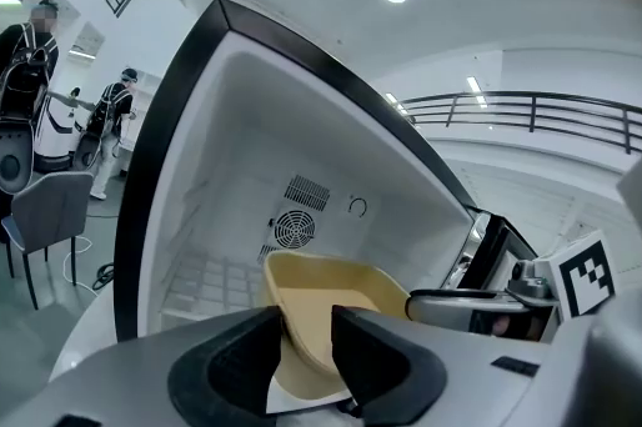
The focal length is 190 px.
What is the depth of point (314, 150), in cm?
31.0
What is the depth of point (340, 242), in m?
0.421
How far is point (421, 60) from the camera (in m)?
2.817
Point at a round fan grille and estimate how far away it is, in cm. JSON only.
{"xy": [294, 230], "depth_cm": 35.6}
